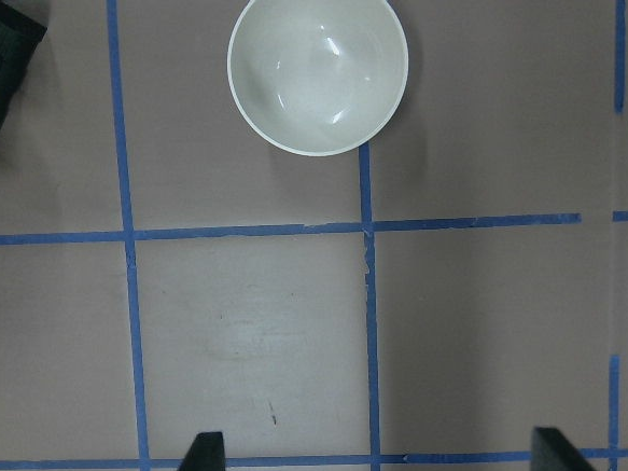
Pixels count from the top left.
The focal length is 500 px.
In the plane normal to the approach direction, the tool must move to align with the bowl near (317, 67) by 33 mm to the left and 205 mm up.
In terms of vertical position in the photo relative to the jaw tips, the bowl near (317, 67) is further up.
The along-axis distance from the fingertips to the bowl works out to 342 mm.
